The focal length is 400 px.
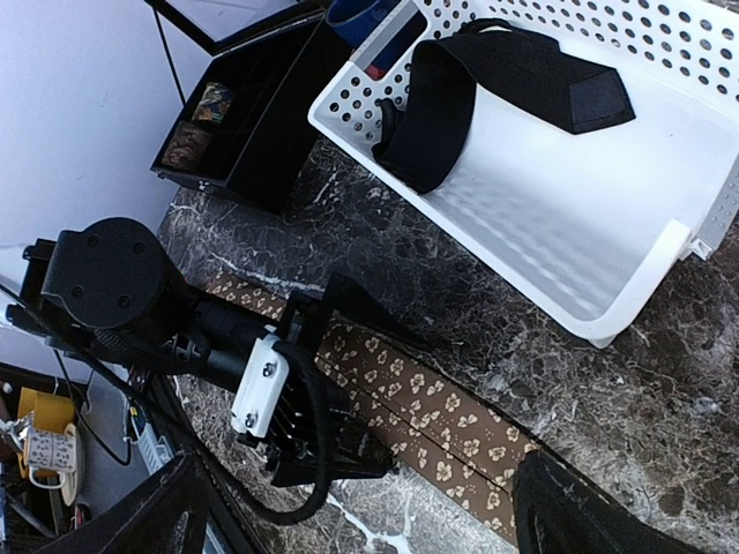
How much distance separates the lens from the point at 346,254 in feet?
1.154

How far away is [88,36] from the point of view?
0.503 meters

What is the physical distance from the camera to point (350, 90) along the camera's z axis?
1.037 ft

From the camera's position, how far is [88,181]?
0.610 meters

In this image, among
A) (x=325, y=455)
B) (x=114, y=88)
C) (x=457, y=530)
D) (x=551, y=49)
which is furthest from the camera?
(x=114, y=88)

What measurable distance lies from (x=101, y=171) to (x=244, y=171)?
436mm

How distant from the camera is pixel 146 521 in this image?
62mm

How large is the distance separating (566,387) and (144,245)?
0.786 feet

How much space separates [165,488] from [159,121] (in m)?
0.754

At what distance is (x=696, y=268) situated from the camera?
0.567ft

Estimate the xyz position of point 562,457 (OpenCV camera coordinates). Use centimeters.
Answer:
(11.9, 10.4, 19.2)

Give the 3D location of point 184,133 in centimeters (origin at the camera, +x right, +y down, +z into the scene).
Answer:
(-25.4, -21.1, 51.3)

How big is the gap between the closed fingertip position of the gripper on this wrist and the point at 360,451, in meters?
0.200

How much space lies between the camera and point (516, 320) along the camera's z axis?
240 millimetres

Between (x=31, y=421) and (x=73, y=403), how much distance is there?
11.9cm

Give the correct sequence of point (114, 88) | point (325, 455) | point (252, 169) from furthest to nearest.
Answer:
point (114, 88), point (252, 169), point (325, 455)

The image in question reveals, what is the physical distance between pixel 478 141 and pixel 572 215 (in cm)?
10.5

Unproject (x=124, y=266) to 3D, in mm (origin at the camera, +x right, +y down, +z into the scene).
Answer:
(-108, -5, 161)

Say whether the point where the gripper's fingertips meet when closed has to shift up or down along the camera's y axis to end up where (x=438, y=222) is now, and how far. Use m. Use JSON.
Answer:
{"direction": "up", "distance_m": 0.080}

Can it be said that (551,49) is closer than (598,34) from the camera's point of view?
No

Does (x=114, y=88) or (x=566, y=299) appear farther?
(x=114, y=88)

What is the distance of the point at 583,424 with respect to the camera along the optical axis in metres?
0.192

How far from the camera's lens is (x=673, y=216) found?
187 millimetres

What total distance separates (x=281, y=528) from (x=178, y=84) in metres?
0.696

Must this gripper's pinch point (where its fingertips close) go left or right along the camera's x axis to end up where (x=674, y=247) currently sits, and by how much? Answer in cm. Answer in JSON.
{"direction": "right", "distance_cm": 12.4}

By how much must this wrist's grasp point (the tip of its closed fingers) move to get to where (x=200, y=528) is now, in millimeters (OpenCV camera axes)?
(-42, 15, -8)

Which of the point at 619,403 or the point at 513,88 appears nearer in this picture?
the point at 619,403
